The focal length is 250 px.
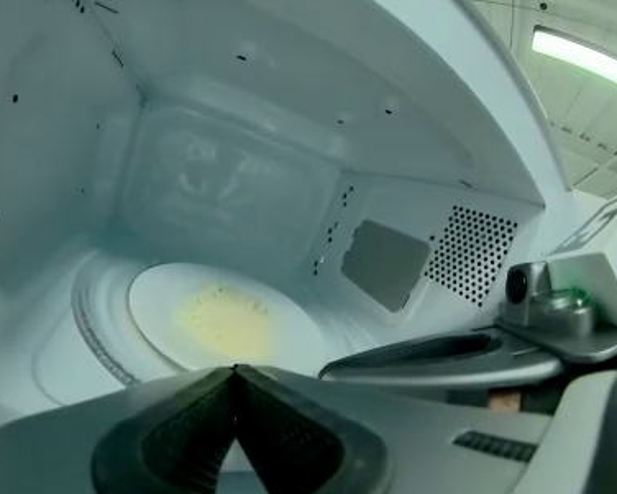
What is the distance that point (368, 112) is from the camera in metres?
0.184

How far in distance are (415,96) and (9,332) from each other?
230 millimetres

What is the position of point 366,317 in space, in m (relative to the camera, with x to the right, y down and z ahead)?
(0.060, 0.070, 0.254)

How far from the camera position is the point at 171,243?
0.924ft

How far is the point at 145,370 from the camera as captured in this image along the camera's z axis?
98mm

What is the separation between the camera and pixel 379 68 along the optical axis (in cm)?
9.5

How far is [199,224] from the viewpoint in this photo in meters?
0.296

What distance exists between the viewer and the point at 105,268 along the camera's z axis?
0.160 m

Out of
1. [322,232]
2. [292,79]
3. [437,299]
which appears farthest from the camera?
[322,232]

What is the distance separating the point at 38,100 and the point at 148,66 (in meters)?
0.110

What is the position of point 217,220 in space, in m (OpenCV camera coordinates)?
(-0.116, -0.035, 0.306)

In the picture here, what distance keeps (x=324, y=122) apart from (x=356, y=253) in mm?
146

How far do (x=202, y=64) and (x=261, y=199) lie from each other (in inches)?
7.44

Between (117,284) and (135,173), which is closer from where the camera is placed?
(117,284)

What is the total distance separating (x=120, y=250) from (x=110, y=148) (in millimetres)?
108

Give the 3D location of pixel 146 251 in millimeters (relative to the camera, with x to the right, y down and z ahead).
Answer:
(-177, 6, 236)

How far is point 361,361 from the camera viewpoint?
0.117 m

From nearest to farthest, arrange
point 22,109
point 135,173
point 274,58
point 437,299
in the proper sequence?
point 22,109 → point 274,58 → point 437,299 → point 135,173

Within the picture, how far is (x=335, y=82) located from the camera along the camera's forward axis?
15.0 centimetres

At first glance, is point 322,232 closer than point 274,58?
No

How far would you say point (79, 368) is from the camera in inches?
3.09

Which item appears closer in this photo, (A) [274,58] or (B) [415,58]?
(B) [415,58]

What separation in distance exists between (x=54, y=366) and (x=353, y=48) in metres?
0.193
